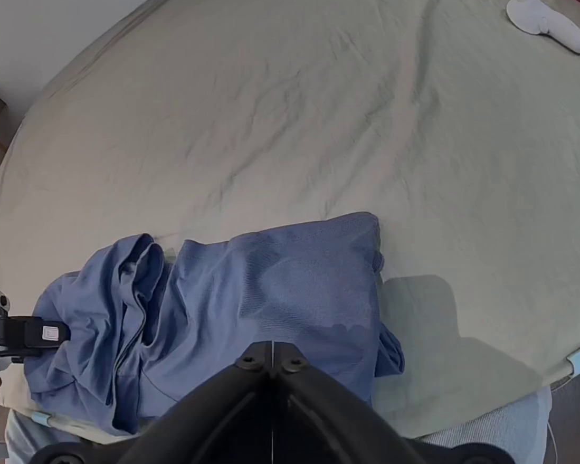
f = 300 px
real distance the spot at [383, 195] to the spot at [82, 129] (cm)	68.9
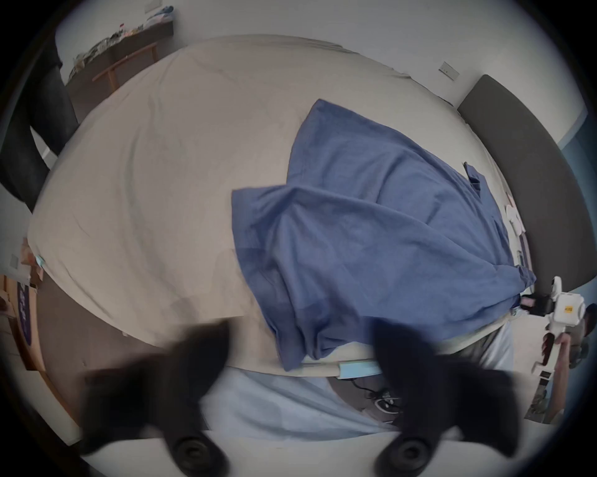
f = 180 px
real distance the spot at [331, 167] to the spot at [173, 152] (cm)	22.3
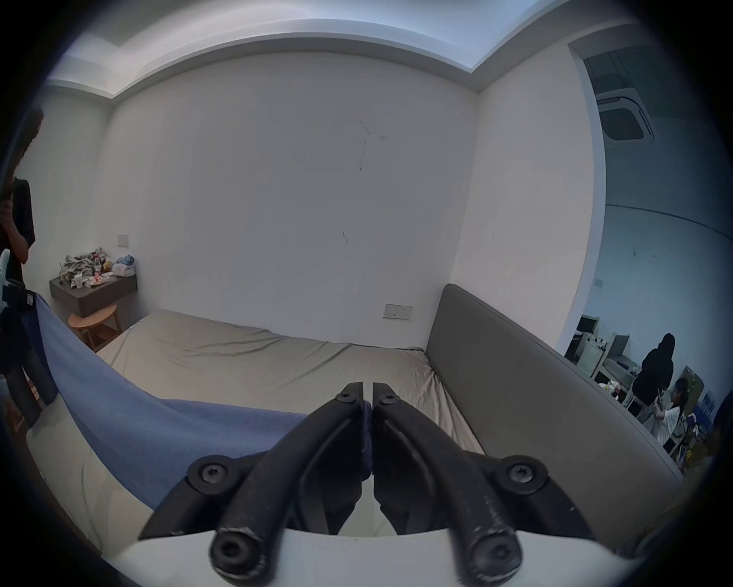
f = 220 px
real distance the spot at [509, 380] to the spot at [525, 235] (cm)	57.8
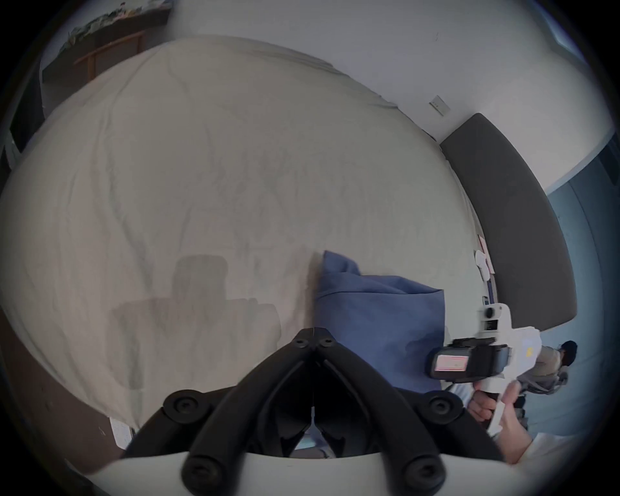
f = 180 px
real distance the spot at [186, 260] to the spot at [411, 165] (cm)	61.4
